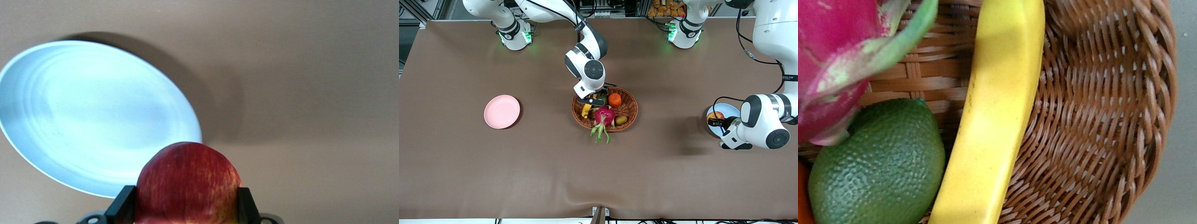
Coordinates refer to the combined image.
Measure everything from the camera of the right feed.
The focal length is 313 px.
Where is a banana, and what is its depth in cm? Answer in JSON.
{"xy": [980, 149], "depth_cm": 15.9}
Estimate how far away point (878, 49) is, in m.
0.092
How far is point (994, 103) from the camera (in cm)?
15.4
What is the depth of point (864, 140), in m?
0.148
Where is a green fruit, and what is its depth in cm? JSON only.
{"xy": [880, 173], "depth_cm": 14.8}
